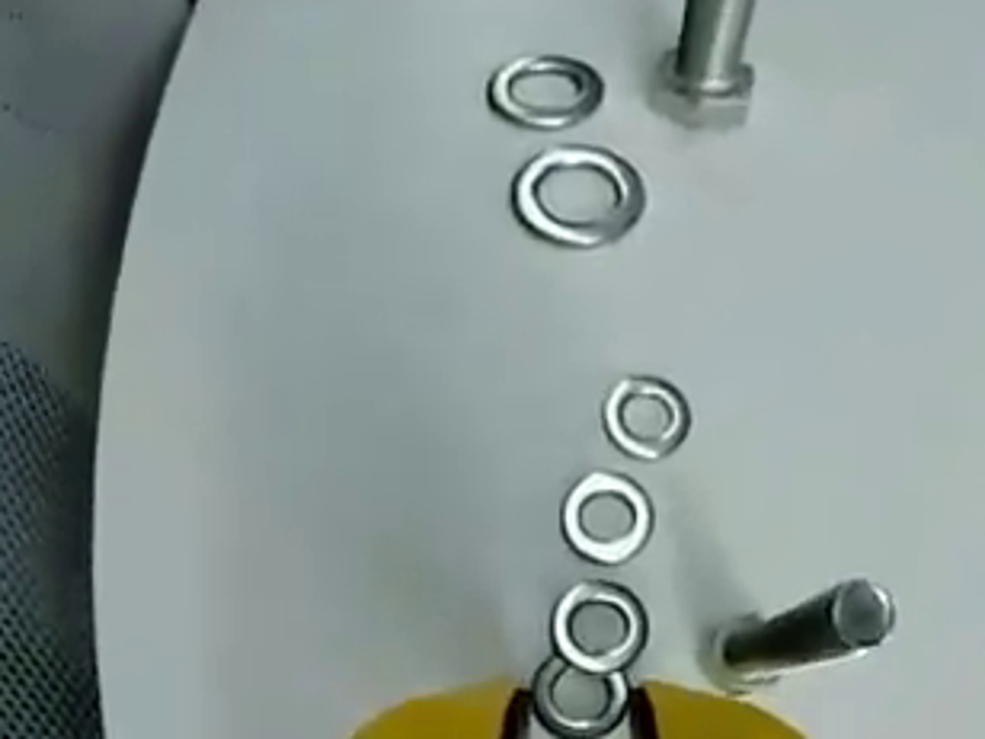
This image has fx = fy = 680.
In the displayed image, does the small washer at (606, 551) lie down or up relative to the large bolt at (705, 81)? down
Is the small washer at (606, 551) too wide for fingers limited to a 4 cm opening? no
